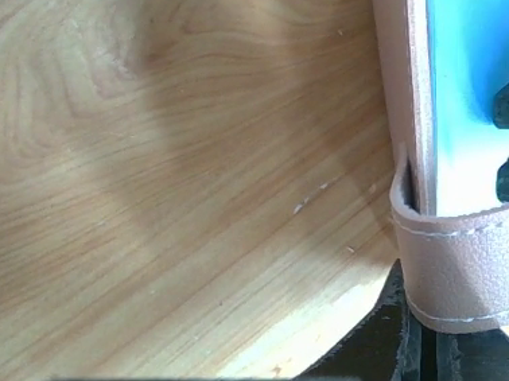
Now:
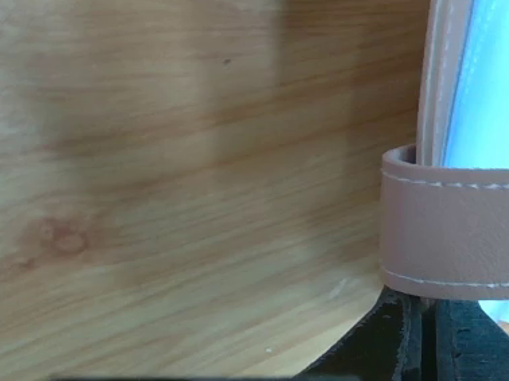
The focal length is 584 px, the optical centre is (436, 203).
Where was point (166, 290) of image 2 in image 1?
out of view
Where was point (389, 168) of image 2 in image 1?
moved
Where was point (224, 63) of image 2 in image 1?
out of view
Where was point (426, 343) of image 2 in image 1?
on the gripper
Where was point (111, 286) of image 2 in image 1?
out of view
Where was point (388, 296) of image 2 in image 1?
on the gripper
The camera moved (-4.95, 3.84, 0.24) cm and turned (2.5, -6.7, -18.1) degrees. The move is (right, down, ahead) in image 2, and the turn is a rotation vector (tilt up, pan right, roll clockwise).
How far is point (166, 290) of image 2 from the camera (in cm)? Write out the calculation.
Match in image 1: out of view, so can't triangulate
Depth ≈ 13.7 cm
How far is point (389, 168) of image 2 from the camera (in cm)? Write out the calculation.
Match in image 1: it moved, so can't triangulate
Depth ≈ 9.6 cm
